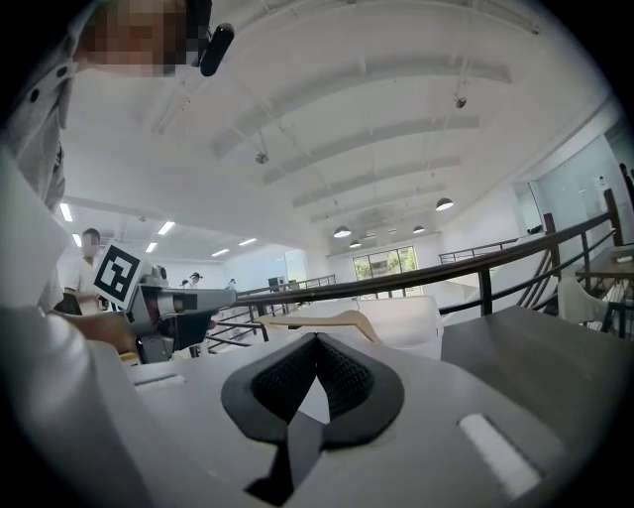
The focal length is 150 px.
Of the surface at <229, 135> and the surface at <209, 303>, the lower depth value goes to the surface at <209, 303>.
Of the surface at <370, 251> and the surface at <367, 204>, the more remote from the camera is the surface at <370, 251>.
The direct distance between the surface at <407, 190> and the surface at <370, 251> works out to 3.0 m.
The picture puts the surface at <352, 168> at a depth of 3.7 m.
From the camera's viewpoint, the closer of the surface at <420, 240> and the surface at <407, 190> is the surface at <407, 190>.
